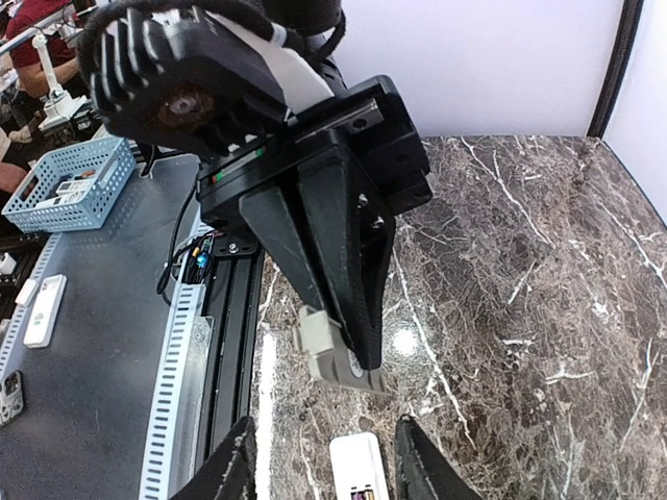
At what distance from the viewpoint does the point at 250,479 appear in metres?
0.086

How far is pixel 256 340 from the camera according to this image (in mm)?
422

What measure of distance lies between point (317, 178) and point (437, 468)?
0.327 feet

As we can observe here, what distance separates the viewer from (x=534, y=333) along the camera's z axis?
376 millimetres

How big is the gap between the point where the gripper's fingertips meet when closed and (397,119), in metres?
0.117

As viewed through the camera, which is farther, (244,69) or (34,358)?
(34,358)

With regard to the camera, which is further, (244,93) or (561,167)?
(561,167)

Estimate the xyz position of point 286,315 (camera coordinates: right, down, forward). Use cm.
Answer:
(-4.7, 8.0, 43.9)

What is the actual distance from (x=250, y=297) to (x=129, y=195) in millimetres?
384

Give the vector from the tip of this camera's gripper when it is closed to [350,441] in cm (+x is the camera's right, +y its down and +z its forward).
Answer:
(2.6, 13.7, 22.6)

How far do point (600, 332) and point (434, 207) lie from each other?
1.001 feet

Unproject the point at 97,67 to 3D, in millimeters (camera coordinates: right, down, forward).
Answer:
(-58, -47, 70)

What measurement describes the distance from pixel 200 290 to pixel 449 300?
0.332 m

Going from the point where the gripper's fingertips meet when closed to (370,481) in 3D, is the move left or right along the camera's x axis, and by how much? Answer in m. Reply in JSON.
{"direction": "right", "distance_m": 0.044}

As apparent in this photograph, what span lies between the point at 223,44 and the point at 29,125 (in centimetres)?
355.4

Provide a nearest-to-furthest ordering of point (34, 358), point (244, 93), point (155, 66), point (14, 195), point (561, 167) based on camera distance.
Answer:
1. point (155, 66)
2. point (244, 93)
3. point (34, 358)
4. point (561, 167)
5. point (14, 195)

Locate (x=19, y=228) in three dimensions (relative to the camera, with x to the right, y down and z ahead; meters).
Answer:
(-0.688, -0.050, 0.603)

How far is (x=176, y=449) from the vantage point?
337 millimetres

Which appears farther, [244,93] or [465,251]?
[465,251]

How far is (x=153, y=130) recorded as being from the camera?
87 millimetres

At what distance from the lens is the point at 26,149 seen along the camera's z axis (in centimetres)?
228.8

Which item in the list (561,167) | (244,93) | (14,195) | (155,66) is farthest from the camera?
(14,195)

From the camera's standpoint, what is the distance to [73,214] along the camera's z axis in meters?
0.559

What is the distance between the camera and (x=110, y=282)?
0.504 m

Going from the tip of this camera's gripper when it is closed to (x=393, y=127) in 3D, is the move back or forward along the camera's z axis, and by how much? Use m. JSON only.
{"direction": "forward", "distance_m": 0.046}

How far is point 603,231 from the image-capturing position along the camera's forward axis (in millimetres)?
451

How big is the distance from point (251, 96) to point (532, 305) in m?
0.435
